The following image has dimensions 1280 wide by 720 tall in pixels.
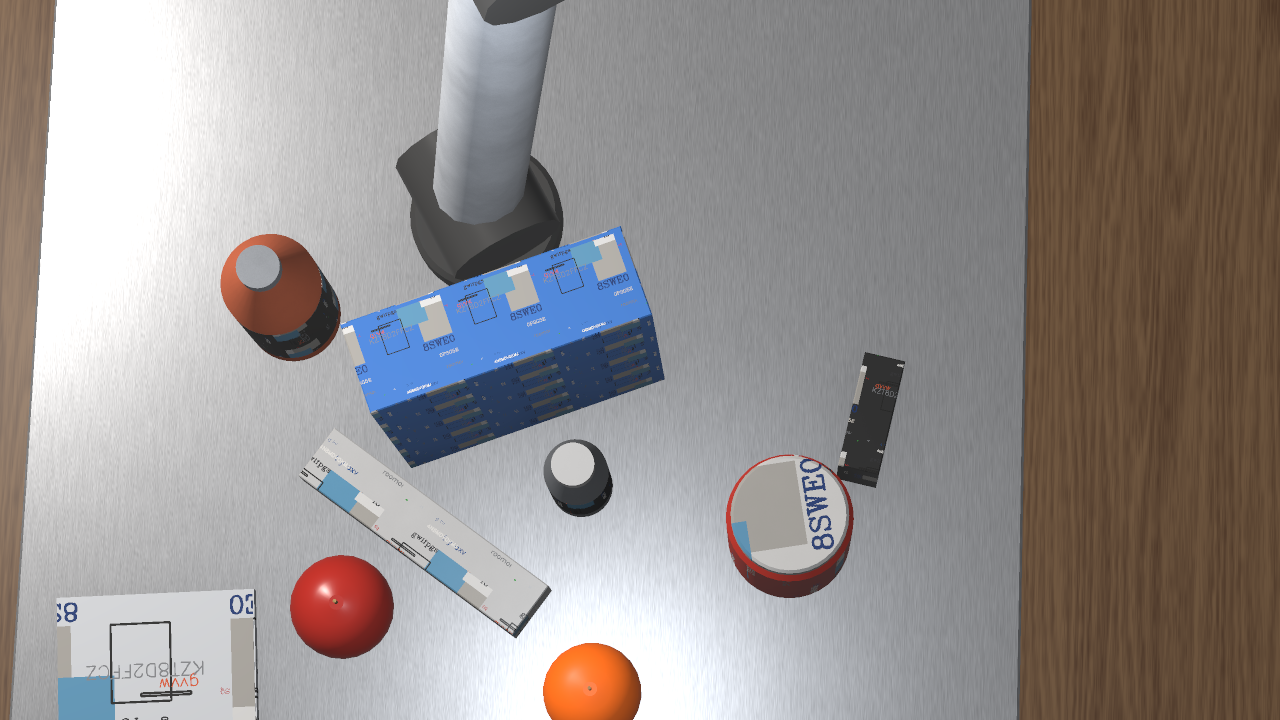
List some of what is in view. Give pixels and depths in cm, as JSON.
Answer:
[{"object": "box", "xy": [425, 533], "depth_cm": 253.3}]

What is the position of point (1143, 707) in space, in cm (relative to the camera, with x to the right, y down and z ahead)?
(46.4, 32.0, 328.5)

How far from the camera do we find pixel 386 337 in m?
2.324

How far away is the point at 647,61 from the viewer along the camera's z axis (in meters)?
2.621

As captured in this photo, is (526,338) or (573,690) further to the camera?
(573,690)

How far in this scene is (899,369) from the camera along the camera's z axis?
2.503 meters

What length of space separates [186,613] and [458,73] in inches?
22.46

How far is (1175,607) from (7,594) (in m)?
1.089

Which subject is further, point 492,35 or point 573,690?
point 573,690

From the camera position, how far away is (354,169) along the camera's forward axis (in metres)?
2.615

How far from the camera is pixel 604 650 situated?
250.0 cm

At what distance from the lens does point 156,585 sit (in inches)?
101.19

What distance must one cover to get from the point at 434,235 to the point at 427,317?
0.181 meters

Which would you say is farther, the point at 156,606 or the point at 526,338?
the point at 156,606

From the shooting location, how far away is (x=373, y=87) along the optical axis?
262.5 cm

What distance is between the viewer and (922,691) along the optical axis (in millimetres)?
2537

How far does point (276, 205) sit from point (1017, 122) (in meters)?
0.545

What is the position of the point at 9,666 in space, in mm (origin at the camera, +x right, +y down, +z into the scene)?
(-589, 286, 3331)
